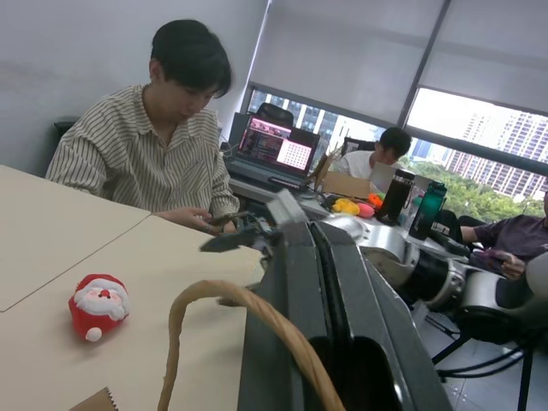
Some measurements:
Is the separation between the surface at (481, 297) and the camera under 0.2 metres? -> nope
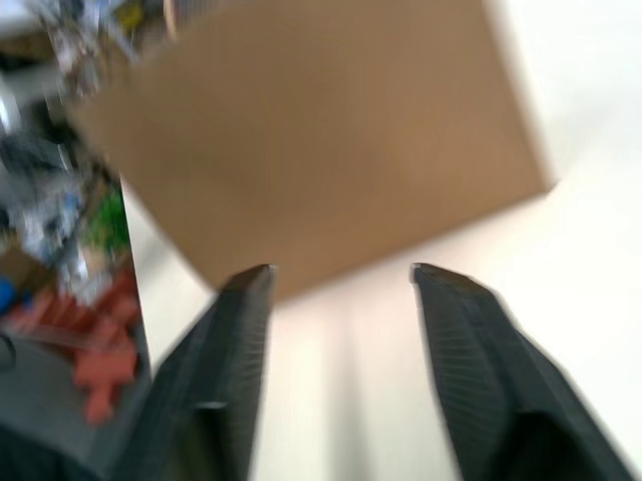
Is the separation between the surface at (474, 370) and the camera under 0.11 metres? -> yep
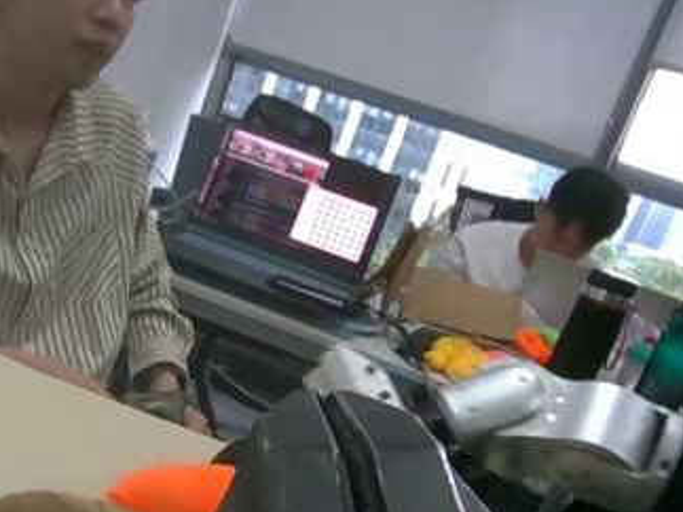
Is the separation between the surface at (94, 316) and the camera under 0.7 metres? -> nope
